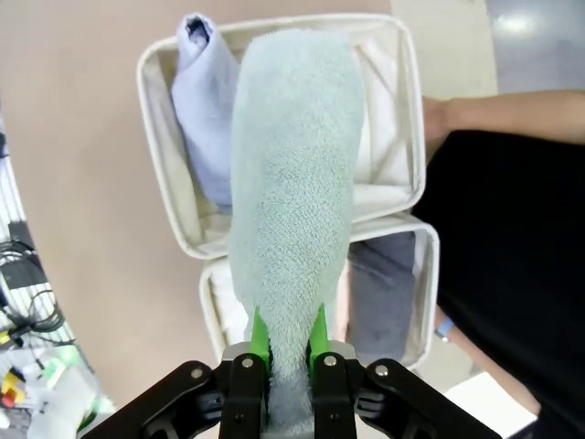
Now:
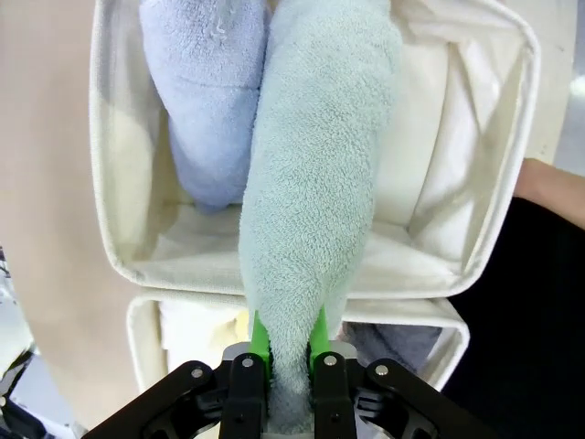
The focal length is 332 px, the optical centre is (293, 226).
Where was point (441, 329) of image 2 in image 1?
[413, 232]
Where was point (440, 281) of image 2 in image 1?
[399, 200]
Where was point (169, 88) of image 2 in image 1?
[196, 128]
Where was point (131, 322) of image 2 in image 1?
[204, 293]
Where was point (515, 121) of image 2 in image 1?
[409, 81]
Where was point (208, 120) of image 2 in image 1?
[223, 141]
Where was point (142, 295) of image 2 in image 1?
[209, 267]
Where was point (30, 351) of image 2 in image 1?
[94, 408]
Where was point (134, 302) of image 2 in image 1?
[204, 274]
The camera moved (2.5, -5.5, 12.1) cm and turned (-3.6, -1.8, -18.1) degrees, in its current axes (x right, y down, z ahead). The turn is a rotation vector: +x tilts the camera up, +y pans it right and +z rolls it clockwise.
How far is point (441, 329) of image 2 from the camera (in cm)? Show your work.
Match in image 1: (413, 232)
Lens distortion: too large to triangulate
Depth by eye: about 24.5 cm
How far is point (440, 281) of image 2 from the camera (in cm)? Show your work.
Match in image 1: (399, 200)
Lens distortion: too large to triangulate
Depth by eye: about 24.2 cm
